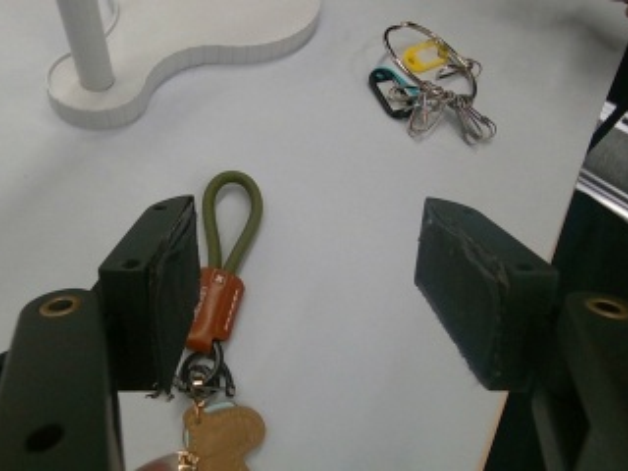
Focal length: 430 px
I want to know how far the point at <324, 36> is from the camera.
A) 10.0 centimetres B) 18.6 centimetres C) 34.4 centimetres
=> C)
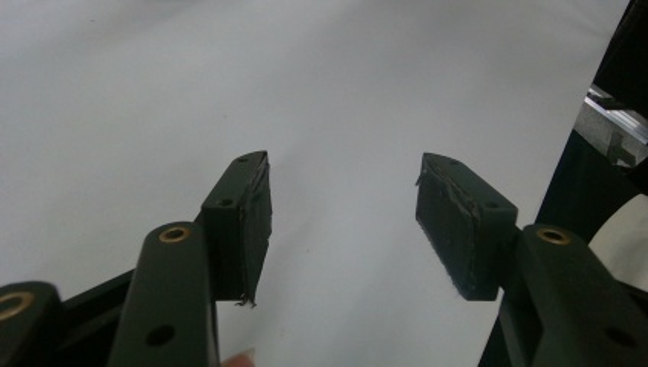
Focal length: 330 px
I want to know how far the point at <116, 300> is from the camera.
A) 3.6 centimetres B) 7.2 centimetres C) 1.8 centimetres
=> B)
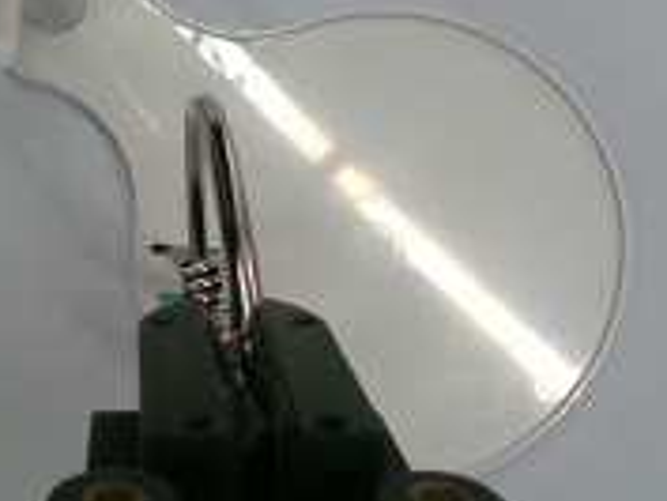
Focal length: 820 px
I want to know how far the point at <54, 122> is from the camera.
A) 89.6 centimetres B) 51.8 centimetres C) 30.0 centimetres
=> C)
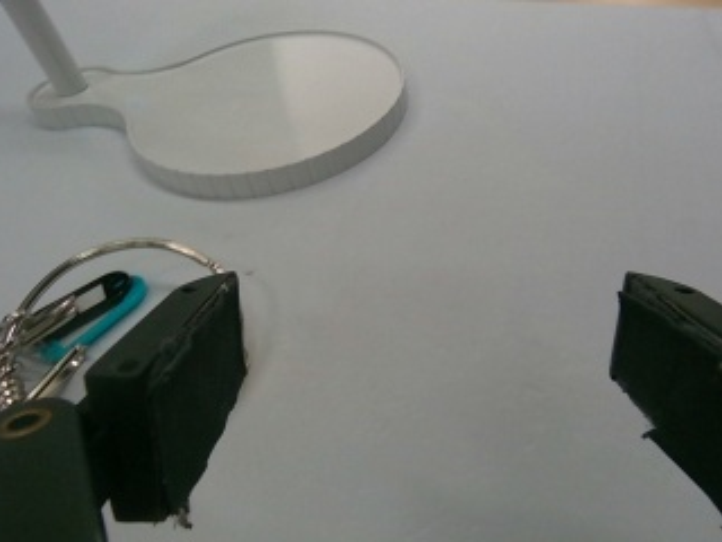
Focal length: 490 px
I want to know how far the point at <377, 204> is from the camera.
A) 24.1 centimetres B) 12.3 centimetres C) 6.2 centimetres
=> A)
